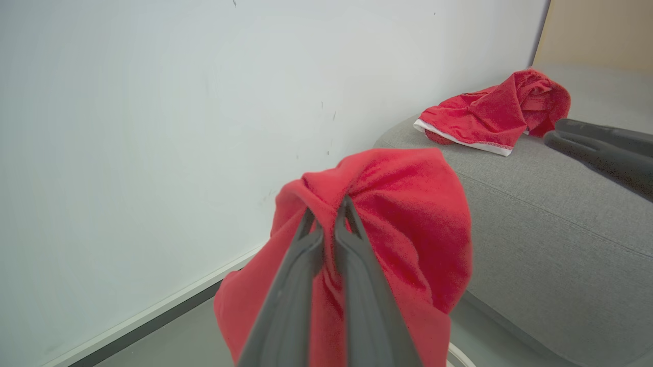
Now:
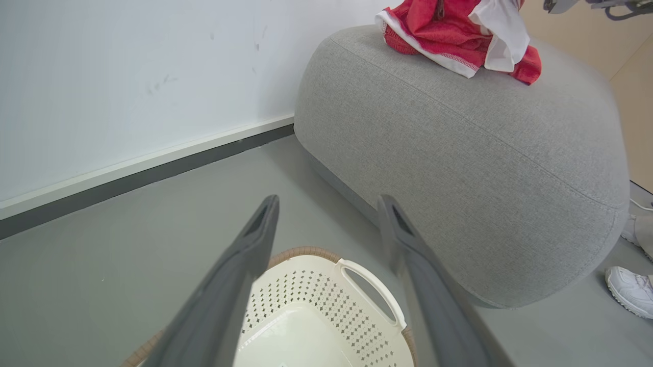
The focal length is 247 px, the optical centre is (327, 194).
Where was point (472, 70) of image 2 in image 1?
[507, 150]
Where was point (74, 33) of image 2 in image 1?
[215, 179]
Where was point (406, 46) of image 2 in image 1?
[445, 140]
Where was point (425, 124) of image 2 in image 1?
[474, 203]
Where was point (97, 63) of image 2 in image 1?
[227, 194]
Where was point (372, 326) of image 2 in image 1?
out of view
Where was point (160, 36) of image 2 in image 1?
[264, 167]
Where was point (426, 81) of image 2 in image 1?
[468, 167]
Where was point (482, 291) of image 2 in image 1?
[569, 354]
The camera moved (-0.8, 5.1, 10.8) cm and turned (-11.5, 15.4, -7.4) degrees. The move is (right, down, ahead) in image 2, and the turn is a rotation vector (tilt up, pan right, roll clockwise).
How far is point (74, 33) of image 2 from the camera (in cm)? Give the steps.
In image 1: (215, 179)
Lens distortion: too large to triangulate
Estimated depth ≈ 29.1 cm
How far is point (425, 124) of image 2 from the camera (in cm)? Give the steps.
In image 1: (474, 203)
Lens distortion: small
Without the rotation = (474, 203) rotated by (11.5, -15.4, 7.4) degrees = (396, 168)
Shift in y = 168 − 124 = 44 px
Pixels from centre = 168 − 194 = -26 px
Depth = (focal length × move down − pixels from centre × move ahead) ÷ shift = (247 × 5.1 − (-26) × 10.8) ÷ 44 = (1259.7 − (-280.8)) ÷ 44 = 1540.5 ÷ 44 = 35.0 cm
